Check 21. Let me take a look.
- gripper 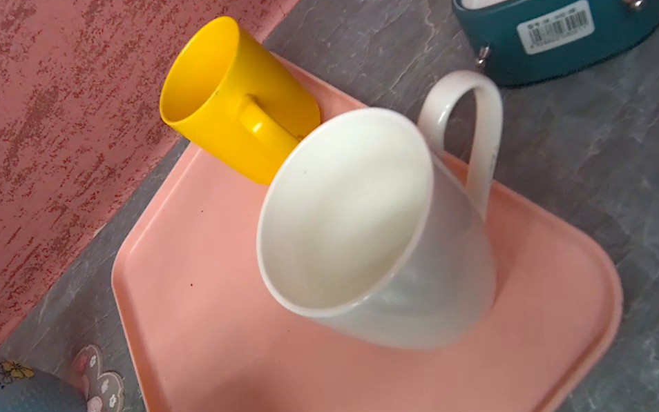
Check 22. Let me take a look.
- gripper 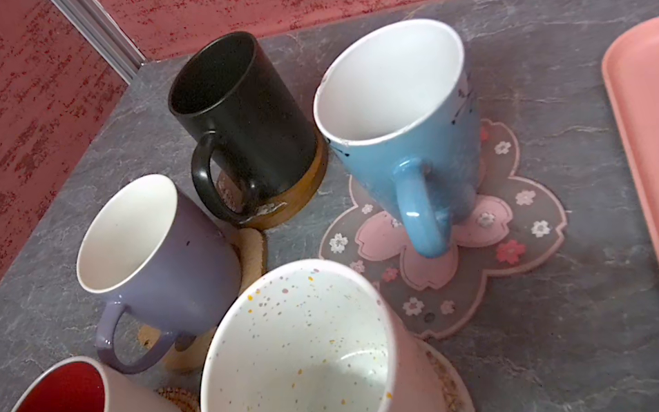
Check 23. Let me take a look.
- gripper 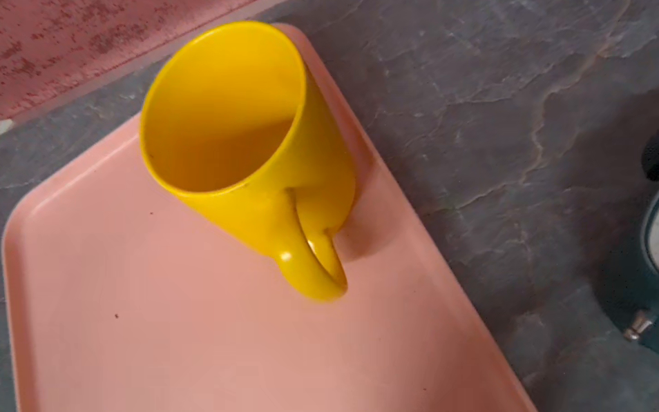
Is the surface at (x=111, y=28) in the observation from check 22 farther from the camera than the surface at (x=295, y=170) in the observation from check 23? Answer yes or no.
Yes
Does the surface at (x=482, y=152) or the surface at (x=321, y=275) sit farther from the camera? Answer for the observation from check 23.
The surface at (x=482, y=152)
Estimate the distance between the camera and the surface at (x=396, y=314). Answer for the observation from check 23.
243 millimeters
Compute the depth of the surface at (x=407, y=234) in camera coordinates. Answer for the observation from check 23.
255 millimeters
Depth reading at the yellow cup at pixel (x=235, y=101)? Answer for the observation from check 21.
296 millimeters
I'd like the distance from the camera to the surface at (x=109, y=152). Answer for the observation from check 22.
584 millimeters
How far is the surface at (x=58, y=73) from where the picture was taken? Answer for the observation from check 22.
644 millimeters
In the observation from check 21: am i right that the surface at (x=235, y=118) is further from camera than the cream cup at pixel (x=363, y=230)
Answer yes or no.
Yes
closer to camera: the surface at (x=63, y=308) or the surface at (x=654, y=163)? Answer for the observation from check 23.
The surface at (x=654, y=163)
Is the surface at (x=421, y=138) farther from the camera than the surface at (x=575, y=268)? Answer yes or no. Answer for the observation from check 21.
No
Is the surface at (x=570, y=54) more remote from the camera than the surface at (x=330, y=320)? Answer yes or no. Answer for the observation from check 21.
Yes
